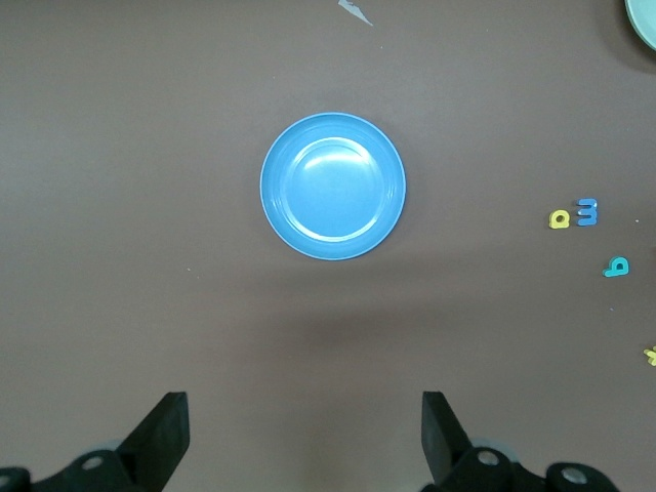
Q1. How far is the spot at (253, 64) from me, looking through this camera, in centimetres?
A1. 53.9 cm.

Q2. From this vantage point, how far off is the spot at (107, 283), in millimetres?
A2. 608 mm.

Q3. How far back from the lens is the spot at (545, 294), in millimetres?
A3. 566 mm.

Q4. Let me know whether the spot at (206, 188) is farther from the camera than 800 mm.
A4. No.

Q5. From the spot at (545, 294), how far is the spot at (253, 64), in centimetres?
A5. 52.2 cm.

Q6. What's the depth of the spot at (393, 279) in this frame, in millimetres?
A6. 577 mm.

